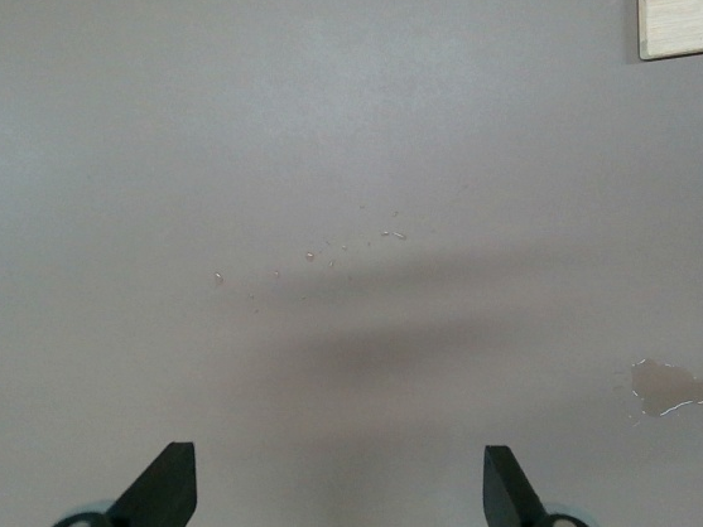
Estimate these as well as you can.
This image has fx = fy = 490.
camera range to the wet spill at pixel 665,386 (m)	0.534
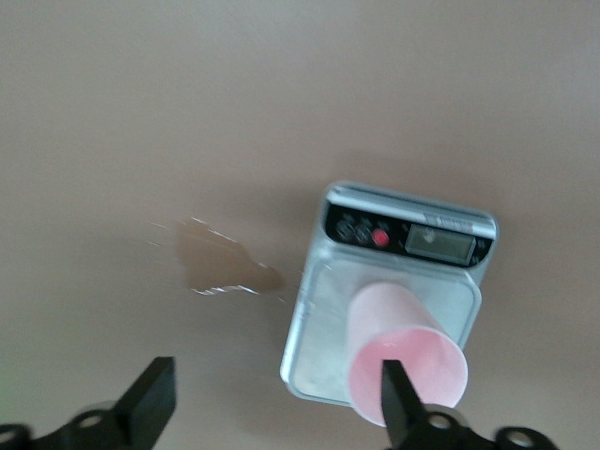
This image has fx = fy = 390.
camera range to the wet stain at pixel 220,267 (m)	0.352
